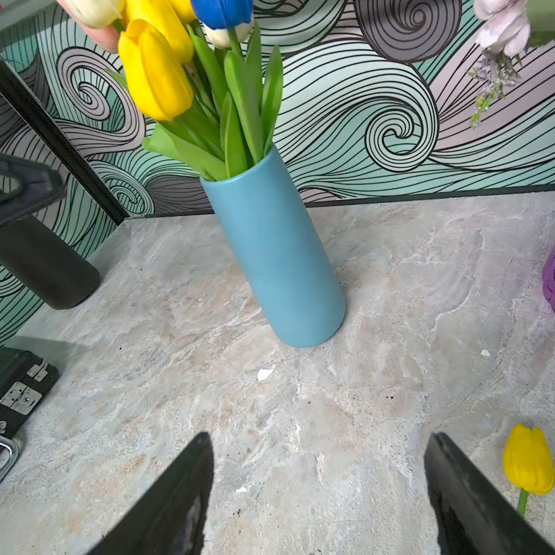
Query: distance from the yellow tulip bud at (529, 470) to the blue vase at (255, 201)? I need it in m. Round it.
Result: The distance is about 0.29 m.
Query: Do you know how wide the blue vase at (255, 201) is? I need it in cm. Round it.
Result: Around 8 cm across.
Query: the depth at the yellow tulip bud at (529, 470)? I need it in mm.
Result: Maybe 241 mm.
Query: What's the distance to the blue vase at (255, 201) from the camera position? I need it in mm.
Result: That's 263 mm.
